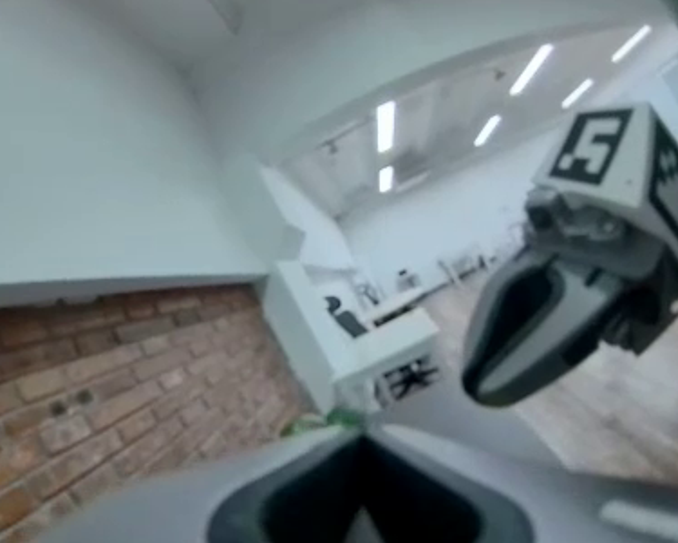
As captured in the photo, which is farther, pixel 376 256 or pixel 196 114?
pixel 376 256

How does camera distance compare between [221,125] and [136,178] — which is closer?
[136,178]

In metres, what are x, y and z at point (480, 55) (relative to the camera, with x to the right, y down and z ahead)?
(0.932, -1.507, 1.477)

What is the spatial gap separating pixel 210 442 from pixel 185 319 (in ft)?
1.41

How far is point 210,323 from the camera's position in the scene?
102.7 centimetres

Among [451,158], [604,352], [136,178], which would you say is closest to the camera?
[136,178]

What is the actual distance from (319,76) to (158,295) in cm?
155.9

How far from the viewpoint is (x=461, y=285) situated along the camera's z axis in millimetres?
5978

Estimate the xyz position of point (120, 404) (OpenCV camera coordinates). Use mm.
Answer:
(-534, 309, 522)

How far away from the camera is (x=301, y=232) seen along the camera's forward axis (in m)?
1.74

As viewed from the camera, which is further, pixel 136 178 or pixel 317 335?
pixel 317 335

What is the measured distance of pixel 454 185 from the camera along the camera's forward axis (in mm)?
6282

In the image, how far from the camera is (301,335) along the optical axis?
4.827ft

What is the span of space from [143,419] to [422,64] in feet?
7.05

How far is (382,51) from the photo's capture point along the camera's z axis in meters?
1.49

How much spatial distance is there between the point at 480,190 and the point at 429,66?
18.323 ft

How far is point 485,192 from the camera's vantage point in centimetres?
614.4

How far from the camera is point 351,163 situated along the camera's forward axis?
4494mm

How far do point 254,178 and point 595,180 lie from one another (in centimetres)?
161.1

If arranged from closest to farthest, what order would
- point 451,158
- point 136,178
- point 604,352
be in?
point 136,178 < point 604,352 < point 451,158

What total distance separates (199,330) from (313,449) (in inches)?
39.90

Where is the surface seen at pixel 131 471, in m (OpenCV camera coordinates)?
(-0.476, 0.435, 0.441)

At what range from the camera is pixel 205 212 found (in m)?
1.16
